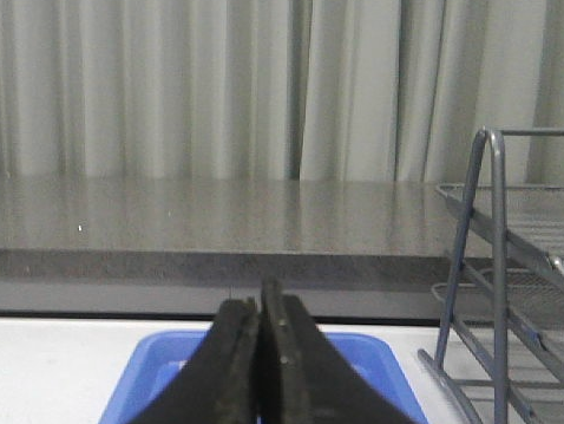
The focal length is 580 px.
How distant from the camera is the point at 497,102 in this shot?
1338 millimetres

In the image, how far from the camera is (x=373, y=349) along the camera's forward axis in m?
0.614

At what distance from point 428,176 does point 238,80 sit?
19.30 inches

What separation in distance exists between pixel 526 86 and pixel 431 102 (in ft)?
0.669

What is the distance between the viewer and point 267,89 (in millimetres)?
1318

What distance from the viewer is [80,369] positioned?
611mm

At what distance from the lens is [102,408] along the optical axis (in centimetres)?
54.0

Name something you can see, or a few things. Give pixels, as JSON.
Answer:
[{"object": "blue tray", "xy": [353, 352]}]

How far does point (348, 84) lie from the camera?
4.269 feet

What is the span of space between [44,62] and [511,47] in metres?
1.043

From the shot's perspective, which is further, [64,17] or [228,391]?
[64,17]

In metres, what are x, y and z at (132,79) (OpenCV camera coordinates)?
(-0.347, -0.307, 1.330)

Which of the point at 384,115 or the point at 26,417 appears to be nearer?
the point at 26,417

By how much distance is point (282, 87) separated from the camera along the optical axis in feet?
4.247

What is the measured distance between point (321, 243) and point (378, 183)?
0.578 m

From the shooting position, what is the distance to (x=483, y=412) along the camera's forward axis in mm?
549

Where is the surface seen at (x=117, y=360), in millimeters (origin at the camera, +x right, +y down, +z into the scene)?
(-180, 162, 630)

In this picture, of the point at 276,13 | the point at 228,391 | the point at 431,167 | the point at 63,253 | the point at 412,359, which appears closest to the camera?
the point at 228,391
